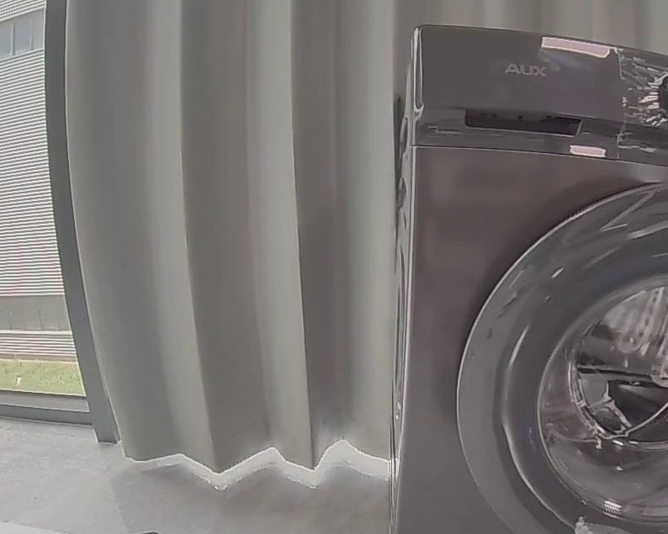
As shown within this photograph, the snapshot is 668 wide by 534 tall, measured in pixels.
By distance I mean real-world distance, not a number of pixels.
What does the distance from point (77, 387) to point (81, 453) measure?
0.286m

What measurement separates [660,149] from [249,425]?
948 mm

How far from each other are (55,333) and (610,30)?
166.3 centimetres

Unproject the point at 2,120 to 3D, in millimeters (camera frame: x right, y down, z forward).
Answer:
(-957, -445, 1080)

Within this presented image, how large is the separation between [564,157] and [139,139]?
77.5 centimetres

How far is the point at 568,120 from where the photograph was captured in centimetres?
40.1

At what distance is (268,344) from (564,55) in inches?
30.12

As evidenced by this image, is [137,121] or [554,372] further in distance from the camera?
[137,121]

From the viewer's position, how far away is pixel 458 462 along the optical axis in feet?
1.636

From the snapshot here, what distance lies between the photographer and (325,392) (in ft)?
3.120

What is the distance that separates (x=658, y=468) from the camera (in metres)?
0.464

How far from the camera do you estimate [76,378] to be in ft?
4.138

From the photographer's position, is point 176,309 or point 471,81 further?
point 176,309

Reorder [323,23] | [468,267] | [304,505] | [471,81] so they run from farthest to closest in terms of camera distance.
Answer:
1. [304,505]
2. [323,23]
3. [468,267]
4. [471,81]

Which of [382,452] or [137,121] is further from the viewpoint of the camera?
[382,452]

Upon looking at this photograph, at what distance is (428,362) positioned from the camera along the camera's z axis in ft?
1.571

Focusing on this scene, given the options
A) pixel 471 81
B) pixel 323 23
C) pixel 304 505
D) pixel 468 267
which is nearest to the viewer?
pixel 471 81

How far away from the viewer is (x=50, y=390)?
1280 mm

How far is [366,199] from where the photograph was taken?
0.855m

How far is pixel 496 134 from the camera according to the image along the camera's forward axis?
418 mm

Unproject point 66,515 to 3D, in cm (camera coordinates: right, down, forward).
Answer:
(-61.5, 54.1, 80.2)

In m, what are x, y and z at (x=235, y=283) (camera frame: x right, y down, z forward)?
(-0.204, 0.033, 0.903)

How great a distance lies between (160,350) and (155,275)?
0.178 m
